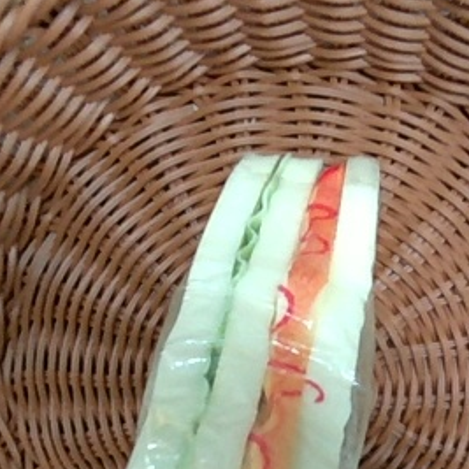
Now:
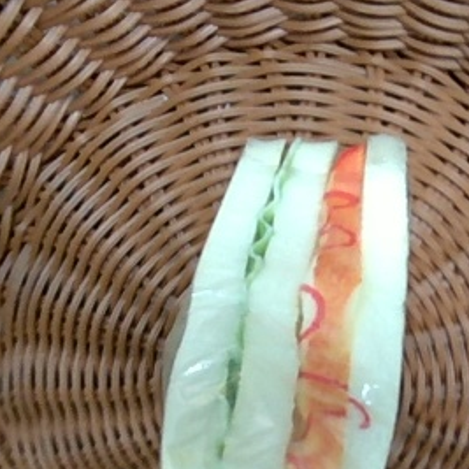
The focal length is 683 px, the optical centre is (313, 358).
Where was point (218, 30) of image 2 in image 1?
[251, 50]
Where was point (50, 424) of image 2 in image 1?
[57, 405]
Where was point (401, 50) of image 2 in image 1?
[418, 83]
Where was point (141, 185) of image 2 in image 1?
[166, 187]
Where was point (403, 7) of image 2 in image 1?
[423, 46]
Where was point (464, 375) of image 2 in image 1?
[454, 387]
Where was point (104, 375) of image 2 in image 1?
[115, 362]
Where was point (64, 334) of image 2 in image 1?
[79, 321]
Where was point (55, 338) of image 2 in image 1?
[70, 324]
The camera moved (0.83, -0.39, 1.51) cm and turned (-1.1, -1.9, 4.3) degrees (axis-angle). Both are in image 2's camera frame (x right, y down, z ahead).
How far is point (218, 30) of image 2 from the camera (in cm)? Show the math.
In image 1: (251, 50)
Lens distortion: small
Without the rotation = (251, 50) rotated by (1.1, 1.9, -4.3) degrees = (250, 40)
Shift in x = 250 - 218 = 32 px
Pixels from centre = 250 - 313 = -63 px
Depth = (focal length * move right - pixels from centre * move ahead) / shift = (683 * 0.83 - (-63) * 1.51) / 32 = (566.89 - (-95.13)) / 32 = 662.02 / 32 = 20.7 cm
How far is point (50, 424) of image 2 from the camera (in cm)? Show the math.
In image 1: (57, 405)
Lens distortion: small
Without the rotation = (57, 405) rotated by (1.1, 1.9, -4.3) degrees = (87, 409)
Shift in x = 87 - 50 = 37 px
Pixels from centre = 87 - 313 = -226 px
Depth = (focal length * move right - pixels from centre * move ahead) / shift = (683 * 0.83 - (-226) * 1.51) / 37 = (566.89 - (-341.26)) / 37 = 908.15 / 37 = 24.5 cm
